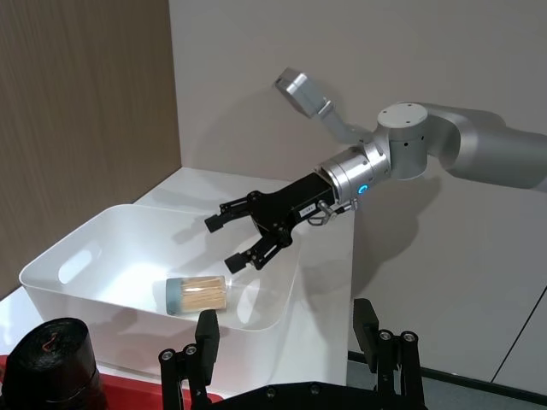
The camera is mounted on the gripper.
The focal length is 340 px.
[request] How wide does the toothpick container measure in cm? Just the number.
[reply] 4.5
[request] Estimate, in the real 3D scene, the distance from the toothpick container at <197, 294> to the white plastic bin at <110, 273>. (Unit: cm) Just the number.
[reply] 15.8
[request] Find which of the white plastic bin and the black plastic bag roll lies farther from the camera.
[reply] white plastic bin
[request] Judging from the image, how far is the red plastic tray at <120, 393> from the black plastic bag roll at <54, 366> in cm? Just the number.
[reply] 11.1
